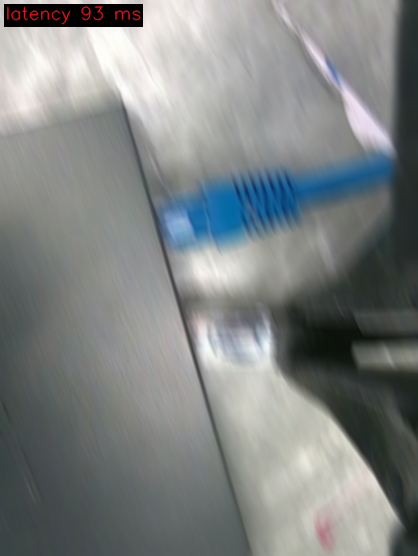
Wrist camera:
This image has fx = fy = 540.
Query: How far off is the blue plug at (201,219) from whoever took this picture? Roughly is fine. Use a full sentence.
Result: In camera coordinates, the blue plug at (201,219) has a depth of 0.13 metres.
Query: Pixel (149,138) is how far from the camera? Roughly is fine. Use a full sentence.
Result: By my estimate, pixel (149,138) is 0.14 metres from the camera.
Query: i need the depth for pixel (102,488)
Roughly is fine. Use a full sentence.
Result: Pixel (102,488) is at a depth of 0.13 metres.
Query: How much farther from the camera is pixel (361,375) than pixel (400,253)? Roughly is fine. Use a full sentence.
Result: Pixel (361,375) sits deeper in the scene than pixel (400,253), by 0.06 metres.
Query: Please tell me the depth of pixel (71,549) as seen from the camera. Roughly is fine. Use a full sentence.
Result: The z-distance from the camera to pixel (71,549) is 0.13 metres.
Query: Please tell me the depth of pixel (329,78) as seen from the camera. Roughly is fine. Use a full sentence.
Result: Measured from the camera, pixel (329,78) is 0.14 metres away.
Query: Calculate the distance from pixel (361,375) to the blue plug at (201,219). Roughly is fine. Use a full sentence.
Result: Pixel (361,375) and the blue plug at (201,219) sit about 0.05 metres from each other.
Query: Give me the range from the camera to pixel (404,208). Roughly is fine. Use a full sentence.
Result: The distance from the camera to pixel (404,208) comes out to 0.03 metres.
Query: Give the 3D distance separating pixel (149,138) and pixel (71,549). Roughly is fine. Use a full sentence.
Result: From pixel (149,138) to pixel (71,549) it is 0.10 metres.
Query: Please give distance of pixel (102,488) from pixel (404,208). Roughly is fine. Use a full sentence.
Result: Between pixel (102,488) and pixel (404,208), the distance is 0.12 metres.
